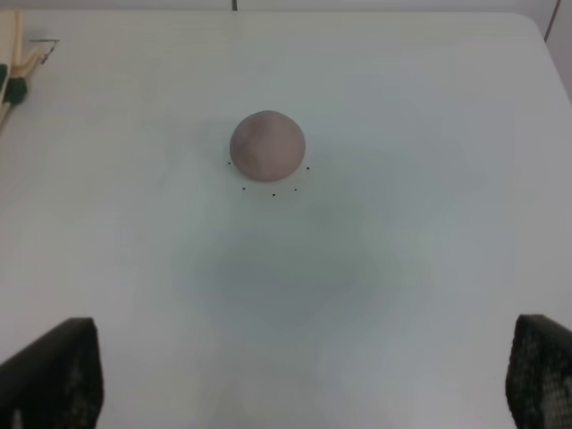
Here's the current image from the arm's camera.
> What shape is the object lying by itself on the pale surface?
Roughly round
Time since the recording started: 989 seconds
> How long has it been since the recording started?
It has been 989 seconds since the recording started.
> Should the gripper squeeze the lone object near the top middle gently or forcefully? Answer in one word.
Gently
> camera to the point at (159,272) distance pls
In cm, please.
Close to 44.2cm.
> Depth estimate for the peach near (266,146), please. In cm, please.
47.6cm from the camera.
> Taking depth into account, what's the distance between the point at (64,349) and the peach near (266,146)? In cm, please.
Looks like 38.7cm.
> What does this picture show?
A roundish, dull pinkish-brown object sits on a pale, smooth surface, with dark gripper fingers at the lower corners and a few other items at the upper left edge.
